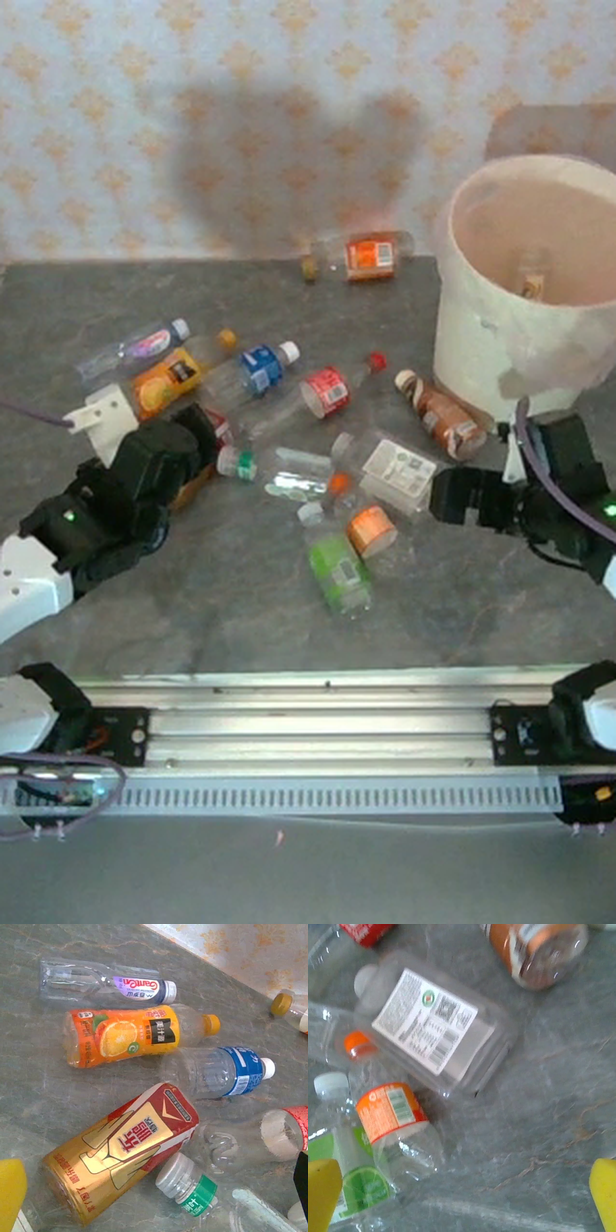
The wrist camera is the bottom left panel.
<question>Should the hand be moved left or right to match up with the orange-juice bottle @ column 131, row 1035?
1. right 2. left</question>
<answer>2.</answer>
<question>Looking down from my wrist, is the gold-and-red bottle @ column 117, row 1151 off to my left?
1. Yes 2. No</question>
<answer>1.</answer>
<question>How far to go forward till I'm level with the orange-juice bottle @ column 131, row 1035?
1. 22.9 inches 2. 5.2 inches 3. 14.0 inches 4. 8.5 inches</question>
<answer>4.</answer>
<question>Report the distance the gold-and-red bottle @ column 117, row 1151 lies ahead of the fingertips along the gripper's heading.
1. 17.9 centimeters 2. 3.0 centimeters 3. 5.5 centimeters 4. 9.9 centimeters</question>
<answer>4.</answer>
